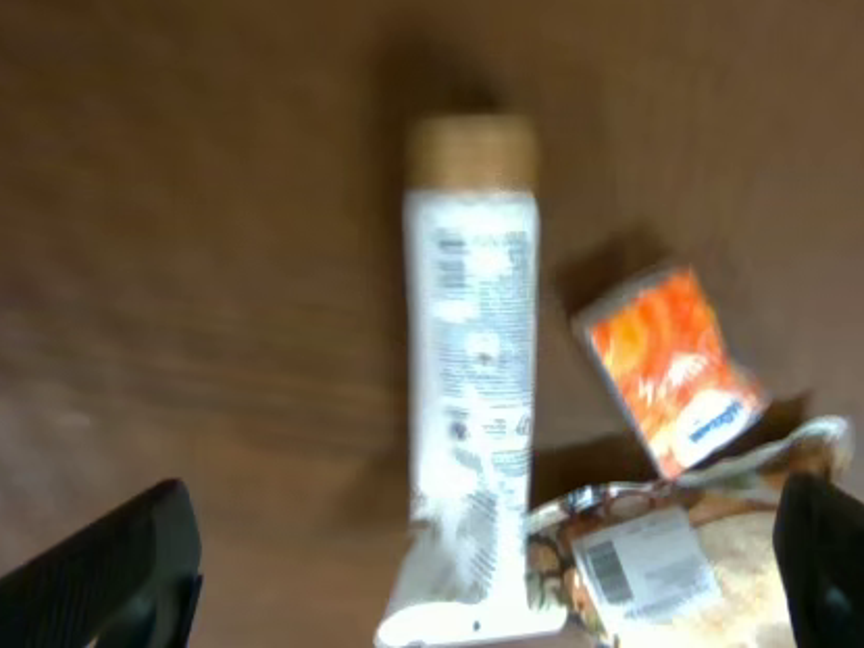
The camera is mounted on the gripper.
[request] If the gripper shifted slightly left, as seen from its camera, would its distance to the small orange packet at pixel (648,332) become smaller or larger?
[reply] larger
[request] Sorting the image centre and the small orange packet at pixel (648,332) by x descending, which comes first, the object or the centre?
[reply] the object
